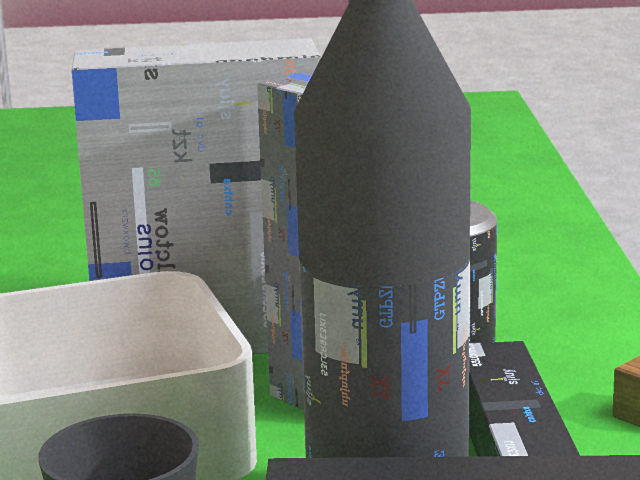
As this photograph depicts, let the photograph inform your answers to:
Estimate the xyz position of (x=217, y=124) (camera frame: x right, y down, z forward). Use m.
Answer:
(-0.067, -0.075, 0.983)

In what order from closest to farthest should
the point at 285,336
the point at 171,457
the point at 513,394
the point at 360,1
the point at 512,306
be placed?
the point at 360,1 → the point at 171,457 → the point at 513,394 → the point at 285,336 → the point at 512,306

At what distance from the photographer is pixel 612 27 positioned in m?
4.925

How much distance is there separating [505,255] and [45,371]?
0.405m

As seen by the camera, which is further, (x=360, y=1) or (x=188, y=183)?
(x=188, y=183)

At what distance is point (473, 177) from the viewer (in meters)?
1.407

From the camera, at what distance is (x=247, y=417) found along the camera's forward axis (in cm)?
87.1

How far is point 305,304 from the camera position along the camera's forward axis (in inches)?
30.24

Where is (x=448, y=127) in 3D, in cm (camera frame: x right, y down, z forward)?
(6.1, -5.4, 72.0)

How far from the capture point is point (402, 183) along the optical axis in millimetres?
717

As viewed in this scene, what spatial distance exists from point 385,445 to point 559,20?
174.67 inches

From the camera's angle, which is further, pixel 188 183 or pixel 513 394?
pixel 188 183

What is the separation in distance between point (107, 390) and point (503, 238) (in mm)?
505

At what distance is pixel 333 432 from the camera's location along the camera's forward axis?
77.3 cm

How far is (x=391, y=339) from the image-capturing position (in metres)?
0.744

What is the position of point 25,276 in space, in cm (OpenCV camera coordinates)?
(-23.4, 2.9, 119.5)

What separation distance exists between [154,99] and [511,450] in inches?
13.12

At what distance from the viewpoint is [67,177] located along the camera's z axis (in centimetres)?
144.2

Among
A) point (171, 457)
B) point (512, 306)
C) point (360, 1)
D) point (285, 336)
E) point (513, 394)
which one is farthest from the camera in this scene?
point (512, 306)

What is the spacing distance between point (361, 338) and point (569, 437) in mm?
154

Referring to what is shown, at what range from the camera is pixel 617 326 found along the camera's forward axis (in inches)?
42.12

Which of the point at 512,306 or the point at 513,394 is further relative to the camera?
the point at 512,306

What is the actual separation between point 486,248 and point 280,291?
13.4 centimetres
